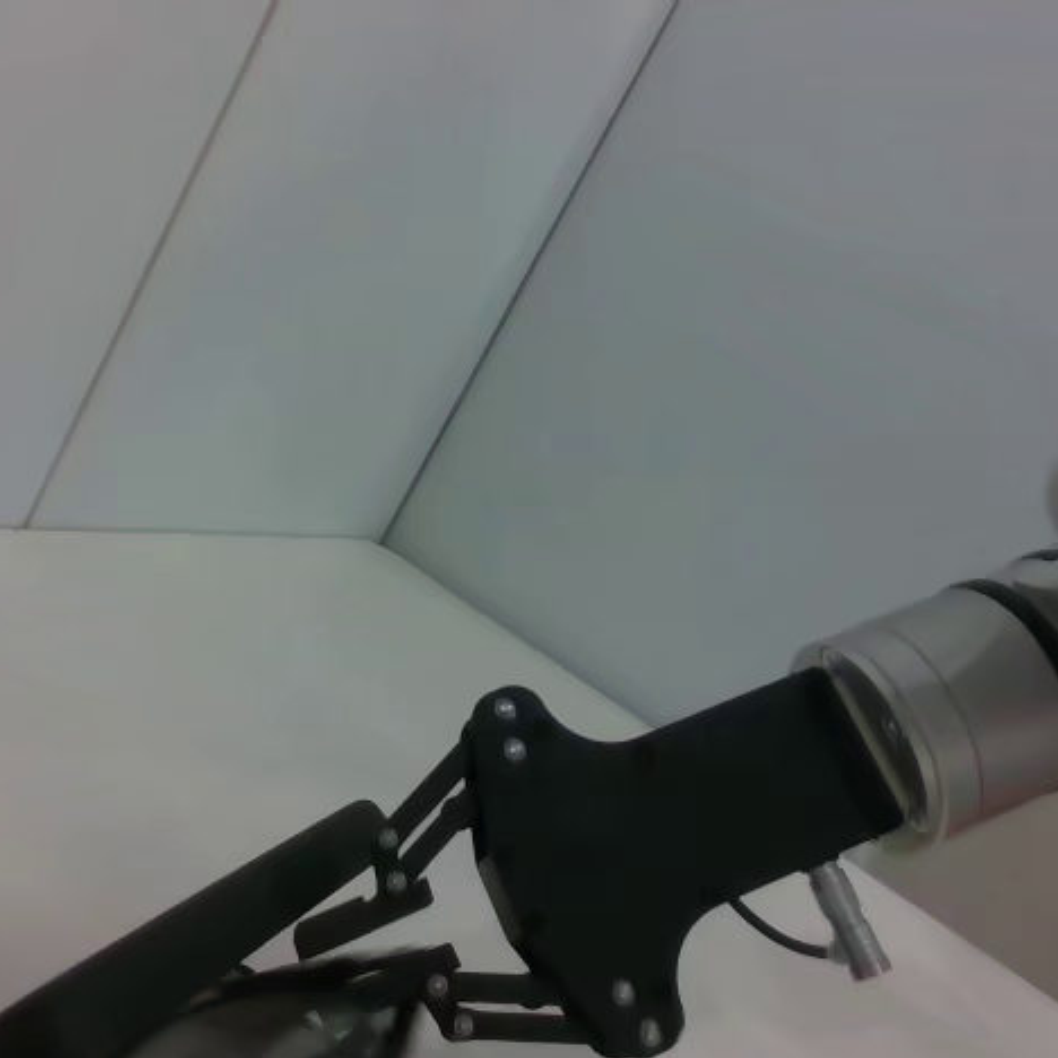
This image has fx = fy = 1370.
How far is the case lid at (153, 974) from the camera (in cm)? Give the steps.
True size: about 1.6 cm
Edge pixels: (129, 935), (176, 1009)
Size in pixels = sqrt((176 - 129)^2 + (1009 - 935)^2) = 88 px
Depth = focal length * true size / size in pixels = 1370 * 1.6 / 88 = 24.9 cm
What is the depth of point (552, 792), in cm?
33.5
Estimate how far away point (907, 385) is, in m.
0.869
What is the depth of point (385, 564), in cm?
97.2
